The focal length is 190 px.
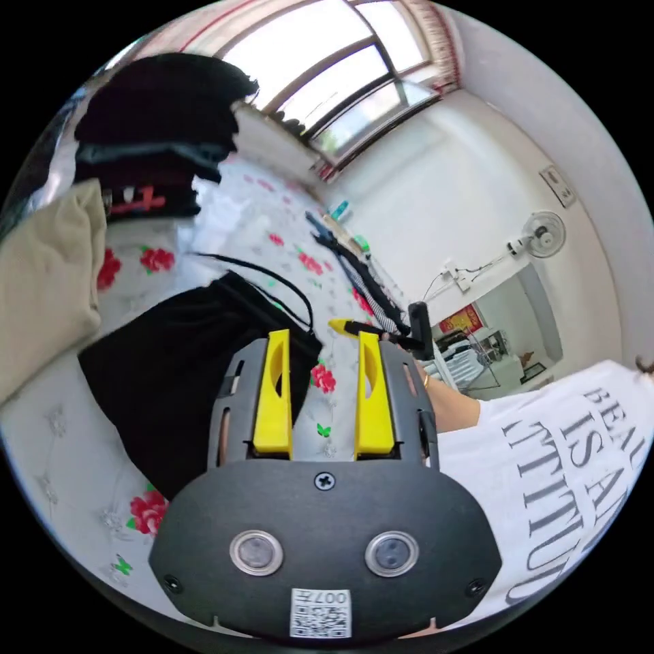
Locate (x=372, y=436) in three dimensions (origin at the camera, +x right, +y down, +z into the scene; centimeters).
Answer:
(1.6, 3.8, 6.4)

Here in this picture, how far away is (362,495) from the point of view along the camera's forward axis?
4.2 cm

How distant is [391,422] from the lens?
0.069 meters

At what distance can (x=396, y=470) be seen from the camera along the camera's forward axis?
0.156 feet

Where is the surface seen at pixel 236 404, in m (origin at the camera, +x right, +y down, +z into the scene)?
(-0.039, 0.029, 0.071)

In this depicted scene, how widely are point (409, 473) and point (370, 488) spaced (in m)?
0.013

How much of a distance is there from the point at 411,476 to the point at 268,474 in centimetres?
4.3

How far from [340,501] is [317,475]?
0.010m

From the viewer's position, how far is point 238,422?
65 mm

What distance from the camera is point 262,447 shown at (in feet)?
0.195

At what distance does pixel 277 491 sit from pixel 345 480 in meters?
0.020

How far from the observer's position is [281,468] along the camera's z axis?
48 mm

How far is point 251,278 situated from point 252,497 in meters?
0.429

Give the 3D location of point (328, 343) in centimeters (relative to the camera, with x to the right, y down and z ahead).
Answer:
(-0.5, 2.3, 47.8)

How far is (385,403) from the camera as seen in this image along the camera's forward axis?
0.076 meters

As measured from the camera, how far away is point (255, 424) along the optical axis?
6.6 centimetres

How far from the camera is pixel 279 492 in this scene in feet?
0.136
